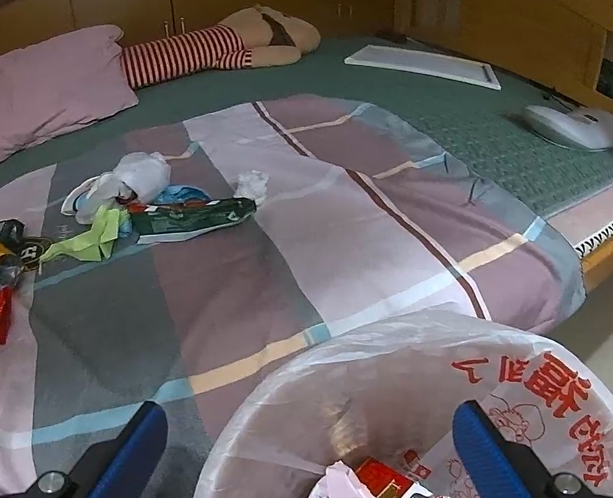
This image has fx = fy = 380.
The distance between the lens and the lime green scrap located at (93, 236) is 14.4in.
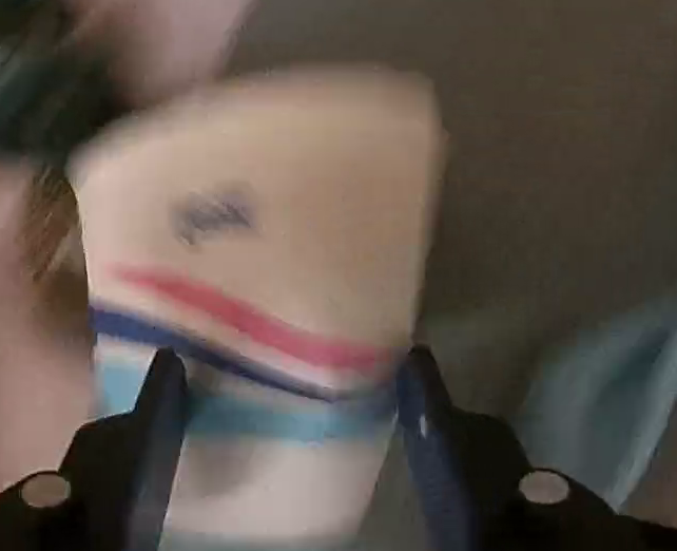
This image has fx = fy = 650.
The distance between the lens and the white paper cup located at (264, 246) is 4.7in.
